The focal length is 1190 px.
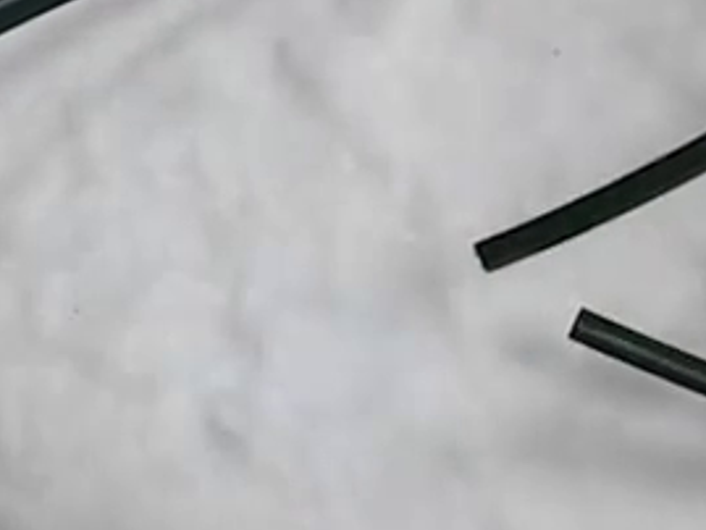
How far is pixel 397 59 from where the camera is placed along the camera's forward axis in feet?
0.513

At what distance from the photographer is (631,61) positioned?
0.488 feet

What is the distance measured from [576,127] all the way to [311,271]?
0.037m

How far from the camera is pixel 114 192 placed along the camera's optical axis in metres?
0.162

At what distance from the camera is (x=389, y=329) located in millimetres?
147

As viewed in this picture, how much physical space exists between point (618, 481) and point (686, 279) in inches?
0.96

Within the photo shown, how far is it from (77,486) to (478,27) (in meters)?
0.078

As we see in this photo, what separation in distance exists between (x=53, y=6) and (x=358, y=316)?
6.4 centimetres

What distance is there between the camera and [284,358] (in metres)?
0.149

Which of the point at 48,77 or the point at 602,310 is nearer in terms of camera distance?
the point at 602,310

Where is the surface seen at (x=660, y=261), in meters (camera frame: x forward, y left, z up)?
(0.142, -0.035, 0.000)

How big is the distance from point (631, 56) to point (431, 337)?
4.1cm

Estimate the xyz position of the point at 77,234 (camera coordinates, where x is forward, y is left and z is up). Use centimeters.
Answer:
(16.1, 3.8, 0.4)

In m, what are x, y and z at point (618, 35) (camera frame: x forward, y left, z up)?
(0.150, -0.032, 0.027)

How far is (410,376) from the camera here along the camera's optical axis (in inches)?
5.71

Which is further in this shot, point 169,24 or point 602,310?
point 169,24

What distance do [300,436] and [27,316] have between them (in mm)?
43

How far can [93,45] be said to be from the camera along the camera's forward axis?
0.552 ft

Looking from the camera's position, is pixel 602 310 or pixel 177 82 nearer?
pixel 602 310

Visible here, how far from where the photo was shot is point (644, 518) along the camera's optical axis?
13.5 centimetres

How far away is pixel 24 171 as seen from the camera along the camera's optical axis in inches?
6.53
